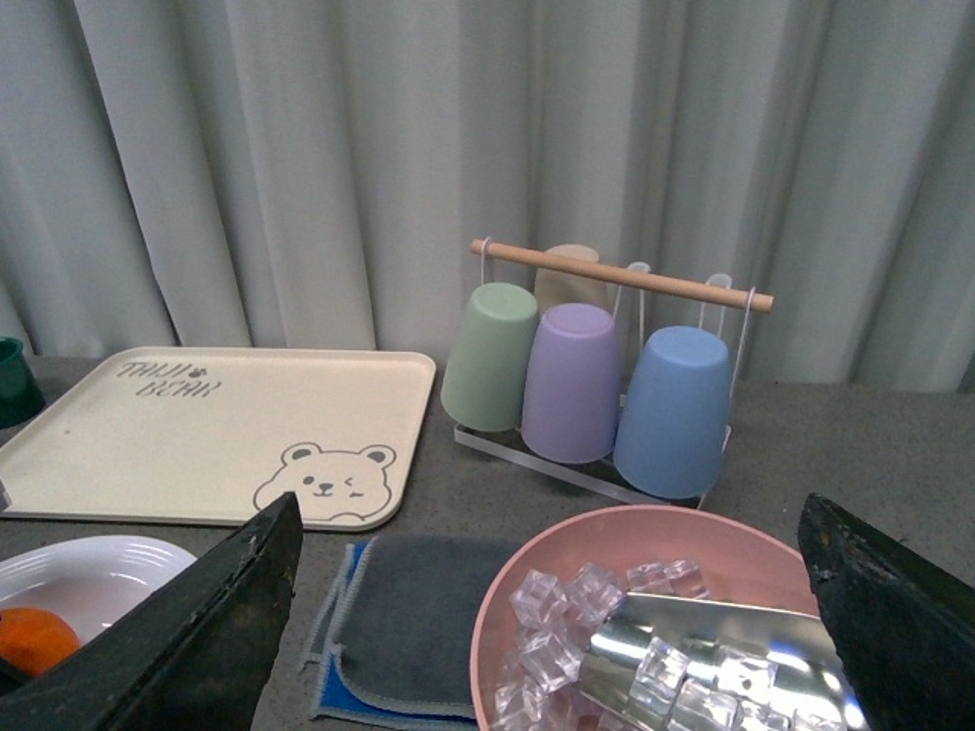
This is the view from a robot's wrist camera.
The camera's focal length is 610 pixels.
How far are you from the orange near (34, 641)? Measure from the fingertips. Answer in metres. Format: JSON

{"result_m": 0.368}

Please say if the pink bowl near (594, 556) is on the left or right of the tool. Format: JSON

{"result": "right"}

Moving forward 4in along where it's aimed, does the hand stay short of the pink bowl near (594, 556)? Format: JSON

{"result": true}

